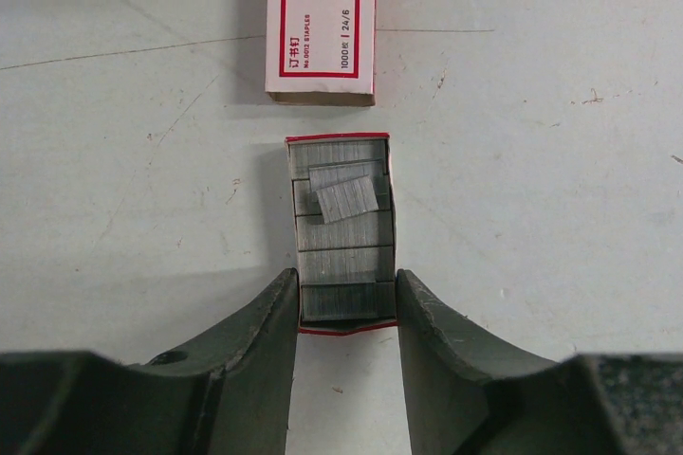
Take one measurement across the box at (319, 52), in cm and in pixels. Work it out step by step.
Physical size ~ 3.6 cm
Opposite edges: (267, 52), (373, 53)
Apparent size = sqrt((373 - 267)**2 + (53 - 52)**2) = 106 px
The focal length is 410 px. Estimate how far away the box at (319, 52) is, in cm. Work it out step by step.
Depth = focal length * physical size / apparent size = 410 * 3.6 / 106 = 13.9 cm
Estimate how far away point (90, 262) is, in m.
0.15
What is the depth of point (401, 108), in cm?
15.4
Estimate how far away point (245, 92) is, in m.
0.15
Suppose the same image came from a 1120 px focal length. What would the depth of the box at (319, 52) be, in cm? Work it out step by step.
Depth = focal length * physical size / apparent size = 1120 * 3.6 / 106 = 38.0 cm
